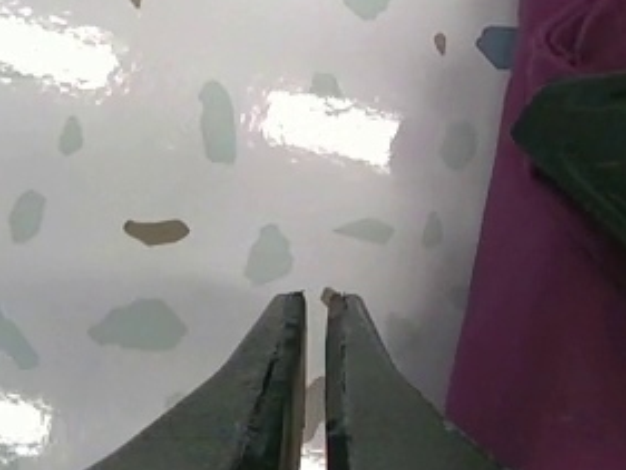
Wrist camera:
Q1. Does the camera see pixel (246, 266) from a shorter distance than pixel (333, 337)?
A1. No.

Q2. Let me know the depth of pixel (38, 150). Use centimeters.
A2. 19.6

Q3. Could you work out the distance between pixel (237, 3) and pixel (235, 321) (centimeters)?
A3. 7.4

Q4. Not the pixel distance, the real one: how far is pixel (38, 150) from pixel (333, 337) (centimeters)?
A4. 10.2

